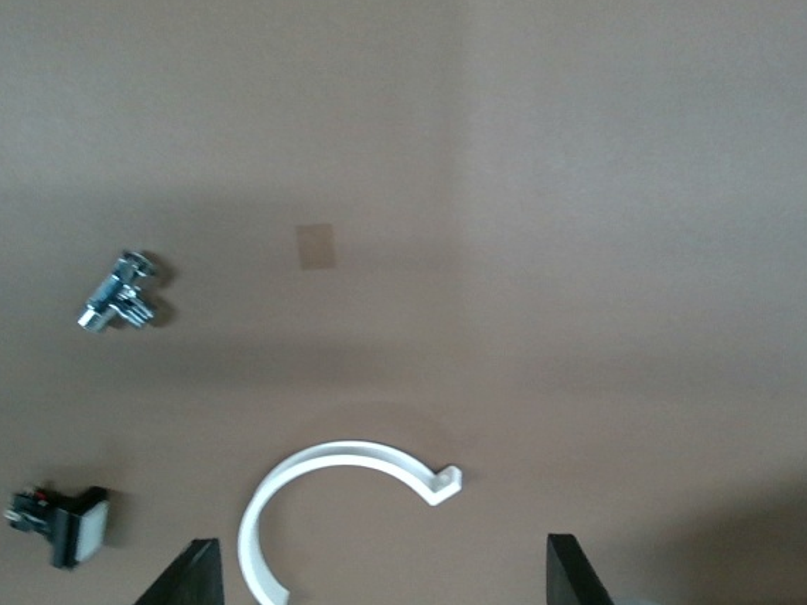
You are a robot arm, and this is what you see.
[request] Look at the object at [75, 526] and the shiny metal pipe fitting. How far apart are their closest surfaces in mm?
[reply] 122
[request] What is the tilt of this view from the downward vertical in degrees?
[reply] 12
